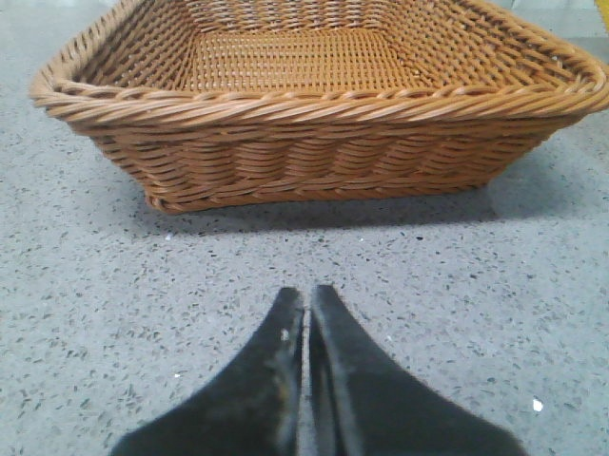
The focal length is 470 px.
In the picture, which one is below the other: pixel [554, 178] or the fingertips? The fingertips
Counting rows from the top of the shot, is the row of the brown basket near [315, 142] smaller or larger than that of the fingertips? Smaller
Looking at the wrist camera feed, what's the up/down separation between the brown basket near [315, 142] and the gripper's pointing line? Up by 3.0 centimetres
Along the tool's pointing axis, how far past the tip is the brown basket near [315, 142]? 9.1 centimetres
